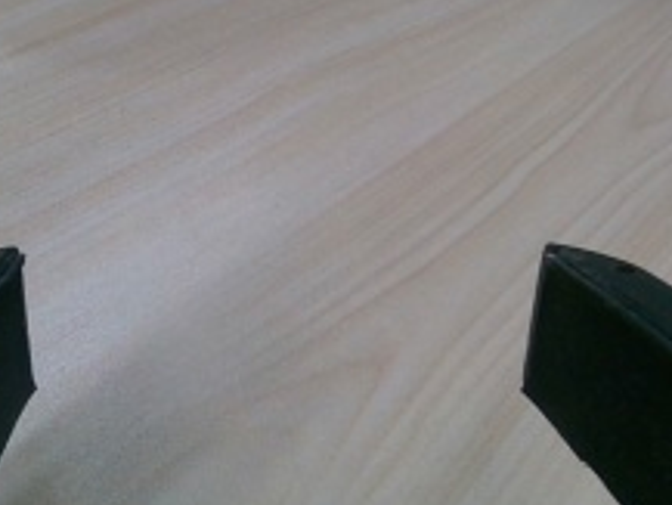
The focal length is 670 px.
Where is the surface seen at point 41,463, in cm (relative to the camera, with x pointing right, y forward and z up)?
(-5.6, 12.1, -4.1)

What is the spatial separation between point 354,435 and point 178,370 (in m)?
0.041

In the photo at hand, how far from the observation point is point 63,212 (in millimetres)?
148

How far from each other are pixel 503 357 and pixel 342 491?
0.186ft

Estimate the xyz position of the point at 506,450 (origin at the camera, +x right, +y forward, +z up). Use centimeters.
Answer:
(3.8, 16.3, -4.5)

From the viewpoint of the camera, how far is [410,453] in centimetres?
15.3

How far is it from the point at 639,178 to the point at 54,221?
18.2cm

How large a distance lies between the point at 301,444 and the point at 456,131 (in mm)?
112

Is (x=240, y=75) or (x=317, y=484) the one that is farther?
(x=240, y=75)

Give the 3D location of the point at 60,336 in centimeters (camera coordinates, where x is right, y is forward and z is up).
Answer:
(-5.8, 13.4, -1.8)

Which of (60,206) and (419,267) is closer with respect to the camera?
(60,206)

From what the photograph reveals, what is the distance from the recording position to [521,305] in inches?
7.36

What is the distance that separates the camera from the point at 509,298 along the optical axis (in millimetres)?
186

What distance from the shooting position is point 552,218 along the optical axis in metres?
0.208

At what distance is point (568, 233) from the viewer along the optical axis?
207 mm

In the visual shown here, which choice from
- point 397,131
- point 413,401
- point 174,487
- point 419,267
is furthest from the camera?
point 397,131

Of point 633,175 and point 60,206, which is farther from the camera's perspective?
point 633,175

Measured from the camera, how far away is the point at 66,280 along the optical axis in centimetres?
14.0

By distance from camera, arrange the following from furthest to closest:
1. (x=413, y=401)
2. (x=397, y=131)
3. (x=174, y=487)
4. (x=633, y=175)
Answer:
1. (x=633, y=175)
2. (x=397, y=131)
3. (x=413, y=401)
4. (x=174, y=487)

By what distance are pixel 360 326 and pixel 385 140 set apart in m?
0.061

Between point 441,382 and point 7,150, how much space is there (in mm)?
117

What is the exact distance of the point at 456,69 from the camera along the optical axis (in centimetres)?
22.7

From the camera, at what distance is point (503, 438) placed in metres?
0.164
